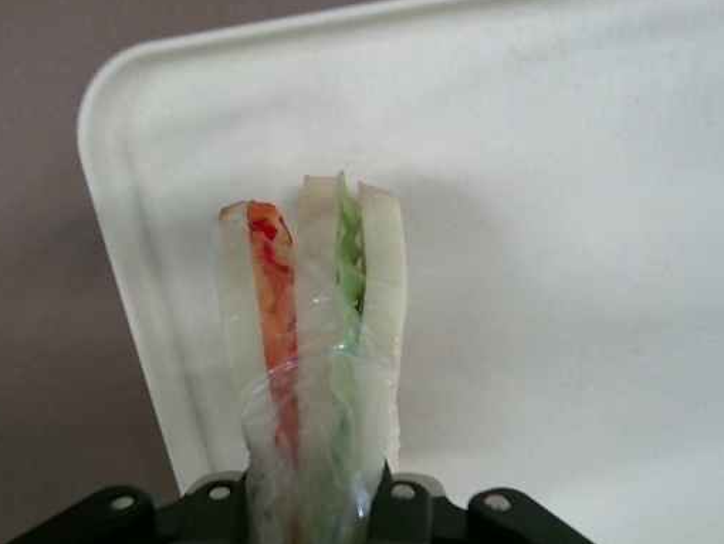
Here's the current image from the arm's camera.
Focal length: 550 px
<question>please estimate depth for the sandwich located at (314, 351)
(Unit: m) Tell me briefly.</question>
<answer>It's roughly 0.128 meters from the lens.</answer>
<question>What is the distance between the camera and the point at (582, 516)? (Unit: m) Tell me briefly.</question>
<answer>I'd estimate 0.226 meters.</answer>
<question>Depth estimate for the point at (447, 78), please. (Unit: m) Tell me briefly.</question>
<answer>The depth is 0.182 meters.</answer>
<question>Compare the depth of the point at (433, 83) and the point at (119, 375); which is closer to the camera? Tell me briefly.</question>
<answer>Looks like the point at (433, 83).</answer>
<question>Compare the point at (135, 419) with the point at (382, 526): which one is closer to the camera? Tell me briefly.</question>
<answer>The point at (382, 526) is in front.</answer>
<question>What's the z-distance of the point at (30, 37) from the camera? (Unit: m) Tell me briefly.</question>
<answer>Roughly 0.191 meters.</answer>
